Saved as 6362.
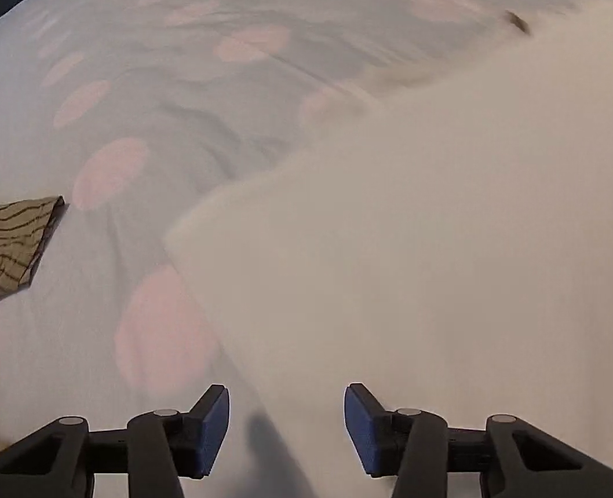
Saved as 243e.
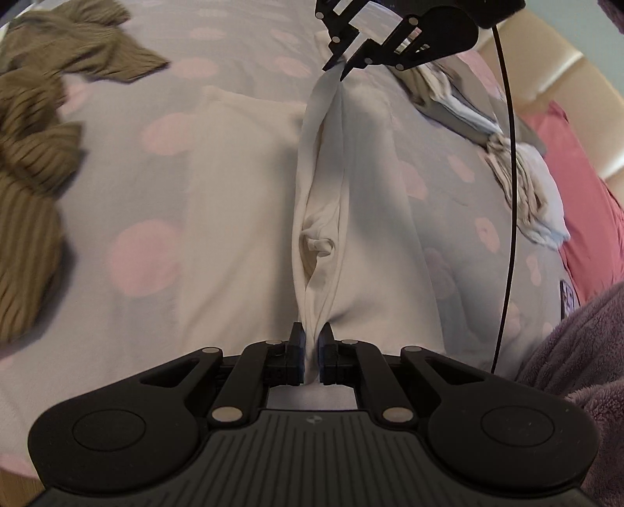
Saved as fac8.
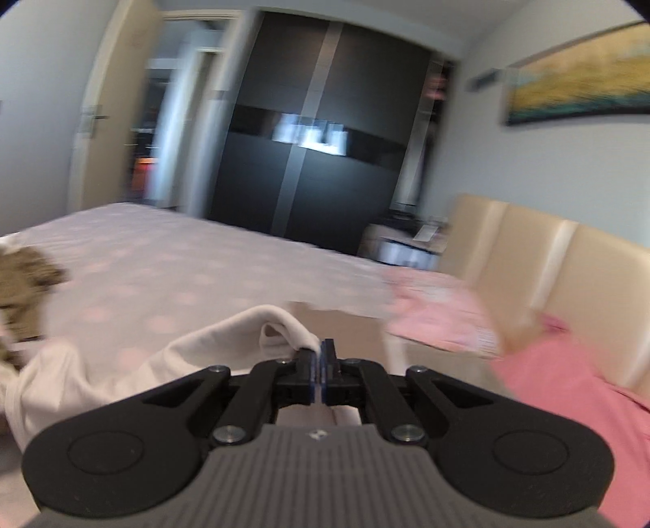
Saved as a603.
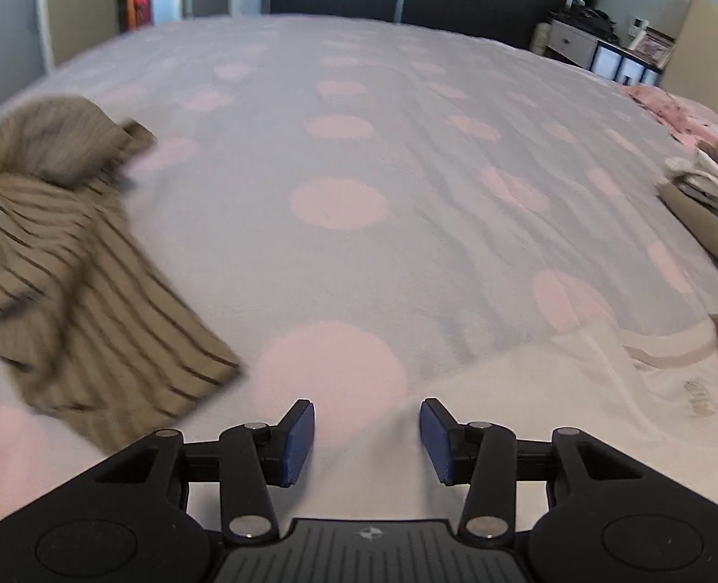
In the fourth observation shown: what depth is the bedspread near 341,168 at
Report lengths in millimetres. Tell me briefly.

The depth is 335 mm.

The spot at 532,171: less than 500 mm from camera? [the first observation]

Yes.

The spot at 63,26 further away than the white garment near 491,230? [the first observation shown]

Yes.

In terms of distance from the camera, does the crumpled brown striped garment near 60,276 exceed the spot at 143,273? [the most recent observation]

No.

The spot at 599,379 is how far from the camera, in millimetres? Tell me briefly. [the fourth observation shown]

Close to 195 mm.

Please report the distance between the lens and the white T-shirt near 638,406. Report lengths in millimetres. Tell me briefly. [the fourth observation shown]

Looks like 188 mm.

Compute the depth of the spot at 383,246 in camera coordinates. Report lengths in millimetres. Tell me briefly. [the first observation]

It's about 201 mm away.

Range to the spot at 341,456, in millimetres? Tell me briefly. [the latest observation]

Approximately 161 mm.

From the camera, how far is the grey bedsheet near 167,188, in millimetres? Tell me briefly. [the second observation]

Around 247 mm.

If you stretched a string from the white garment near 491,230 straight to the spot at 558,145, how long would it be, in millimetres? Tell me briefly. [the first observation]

Around 87 mm.

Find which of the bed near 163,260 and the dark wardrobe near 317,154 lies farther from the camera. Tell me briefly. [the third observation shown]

The dark wardrobe is deeper.

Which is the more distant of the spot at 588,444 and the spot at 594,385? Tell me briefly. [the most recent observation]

The farther one is the spot at 594,385.

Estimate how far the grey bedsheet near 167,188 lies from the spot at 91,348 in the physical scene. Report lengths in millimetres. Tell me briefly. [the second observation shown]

Roughly 161 mm.

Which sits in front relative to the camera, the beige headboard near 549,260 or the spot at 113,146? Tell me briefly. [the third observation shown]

The beige headboard near 549,260, by the look of it.

